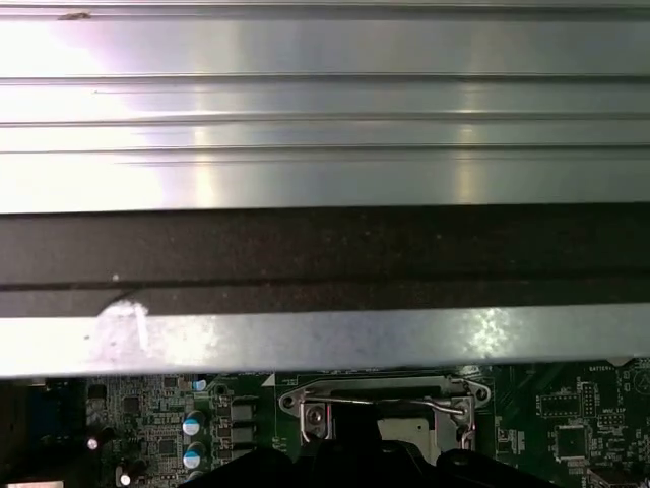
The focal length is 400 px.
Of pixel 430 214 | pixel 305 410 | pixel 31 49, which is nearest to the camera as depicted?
pixel 430 214

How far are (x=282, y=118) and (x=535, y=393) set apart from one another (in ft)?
0.64

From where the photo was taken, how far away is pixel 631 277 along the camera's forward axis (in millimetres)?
47

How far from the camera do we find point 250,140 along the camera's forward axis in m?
0.23

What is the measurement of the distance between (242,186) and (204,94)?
55 millimetres

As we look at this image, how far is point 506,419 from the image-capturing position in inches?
7.75

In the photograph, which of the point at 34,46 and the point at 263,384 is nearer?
the point at 263,384

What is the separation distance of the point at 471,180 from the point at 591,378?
4.71 inches

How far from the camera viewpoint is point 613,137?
22.9cm

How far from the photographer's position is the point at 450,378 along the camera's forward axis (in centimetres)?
19.4

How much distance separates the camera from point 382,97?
0.739 feet

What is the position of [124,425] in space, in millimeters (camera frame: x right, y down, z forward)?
(-95, 83, 190)

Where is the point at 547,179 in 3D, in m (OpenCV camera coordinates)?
(0.131, -0.041, 0.233)

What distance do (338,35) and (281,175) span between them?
0.274 ft

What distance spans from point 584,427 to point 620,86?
18.9cm

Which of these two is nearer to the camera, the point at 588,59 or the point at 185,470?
the point at 185,470

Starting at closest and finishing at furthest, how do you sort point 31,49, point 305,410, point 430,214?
point 430,214, point 305,410, point 31,49

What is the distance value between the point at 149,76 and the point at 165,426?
184 millimetres

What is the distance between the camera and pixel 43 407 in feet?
0.59

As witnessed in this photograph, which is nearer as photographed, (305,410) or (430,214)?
(430,214)

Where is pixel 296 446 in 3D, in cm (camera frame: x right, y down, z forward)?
(-1.3, 9.4, 19.1)

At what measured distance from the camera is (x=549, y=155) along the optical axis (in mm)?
231

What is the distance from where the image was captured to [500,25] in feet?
0.73
